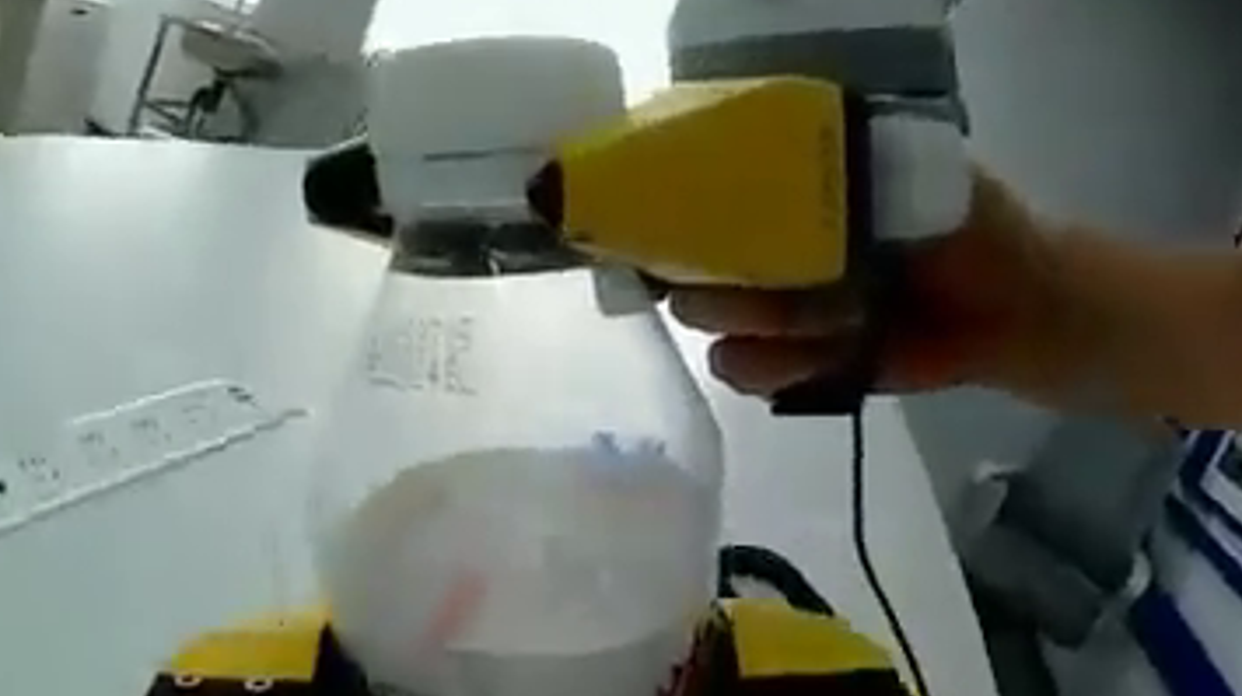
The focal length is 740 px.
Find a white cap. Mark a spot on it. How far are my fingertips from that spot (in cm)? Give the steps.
Where the fingertips would meet: at (513, 566), depth ≈ 12.4 cm
White cap: at (463, 113), depth ≈ 8.5 cm
Forward = object depth - fingertip depth = 8.5 - 12.4 = -3.9 cm
Right of the fingertips ≈ -0.5 cm
Down from the fingertips ≈ -7.0 cm
Total distance = sqrt(forward^2 + right^2 + down^2) = sqrt((-3.9)^2 + (-0.5)^2 + (-7.0)^2) = 8.0 cm
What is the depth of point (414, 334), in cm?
8.7
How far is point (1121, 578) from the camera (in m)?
1.384
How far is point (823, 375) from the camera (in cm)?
19.6
